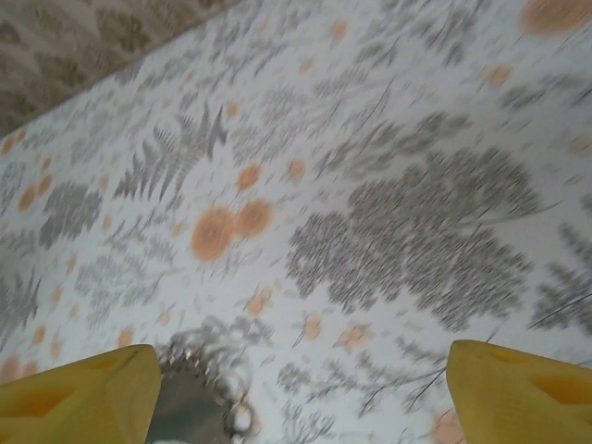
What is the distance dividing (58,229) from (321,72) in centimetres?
35.7

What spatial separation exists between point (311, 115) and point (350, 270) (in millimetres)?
133

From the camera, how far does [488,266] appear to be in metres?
0.192

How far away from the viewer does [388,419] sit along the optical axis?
0.191 meters

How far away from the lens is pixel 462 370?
86 mm

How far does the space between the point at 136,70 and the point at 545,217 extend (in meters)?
0.479

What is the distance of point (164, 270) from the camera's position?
0.314m

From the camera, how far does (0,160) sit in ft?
1.961

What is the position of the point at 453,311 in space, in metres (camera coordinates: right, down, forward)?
(0.083, 0.048, 0.193)

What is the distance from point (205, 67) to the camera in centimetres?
38.7

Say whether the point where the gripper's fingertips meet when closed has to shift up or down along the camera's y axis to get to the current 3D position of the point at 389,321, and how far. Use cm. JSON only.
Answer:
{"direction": "down", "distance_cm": 2.2}

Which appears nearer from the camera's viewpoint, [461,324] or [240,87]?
[461,324]

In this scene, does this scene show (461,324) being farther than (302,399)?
No

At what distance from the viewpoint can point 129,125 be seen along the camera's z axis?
1.397 feet

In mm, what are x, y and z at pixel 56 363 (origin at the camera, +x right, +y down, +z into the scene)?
(-234, 137, 345)

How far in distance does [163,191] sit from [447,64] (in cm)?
26.9

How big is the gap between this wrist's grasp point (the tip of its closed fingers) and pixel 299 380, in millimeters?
144

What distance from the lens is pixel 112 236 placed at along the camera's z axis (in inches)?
14.54

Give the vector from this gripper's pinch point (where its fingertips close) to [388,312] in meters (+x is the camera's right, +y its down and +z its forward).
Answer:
(0.051, 0.017, 0.117)

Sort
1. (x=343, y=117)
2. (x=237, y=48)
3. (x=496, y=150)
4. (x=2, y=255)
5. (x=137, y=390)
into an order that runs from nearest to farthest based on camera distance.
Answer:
(x=137, y=390) < (x=496, y=150) < (x=343, y=117) < (x=237, y=48) < (x=2, y=255)

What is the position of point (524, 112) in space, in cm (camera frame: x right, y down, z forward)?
(13.2, -6.4, 20.9)

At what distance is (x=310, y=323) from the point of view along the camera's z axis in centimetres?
23.2

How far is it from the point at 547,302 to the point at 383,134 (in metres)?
0.141

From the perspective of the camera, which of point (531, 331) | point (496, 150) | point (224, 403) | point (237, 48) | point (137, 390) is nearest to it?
point (137, 390)

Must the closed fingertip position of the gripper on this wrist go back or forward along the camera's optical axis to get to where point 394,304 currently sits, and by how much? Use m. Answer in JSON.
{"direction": "forward", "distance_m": 0.117}

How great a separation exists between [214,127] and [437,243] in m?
0.236

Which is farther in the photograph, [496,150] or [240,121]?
[240,121]
